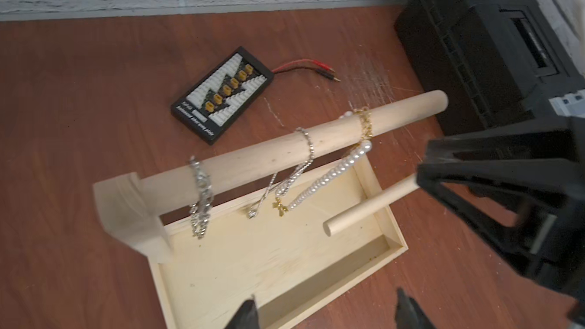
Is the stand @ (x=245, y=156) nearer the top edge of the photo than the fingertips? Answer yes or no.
yes

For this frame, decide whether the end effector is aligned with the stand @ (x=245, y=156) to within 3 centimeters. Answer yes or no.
no

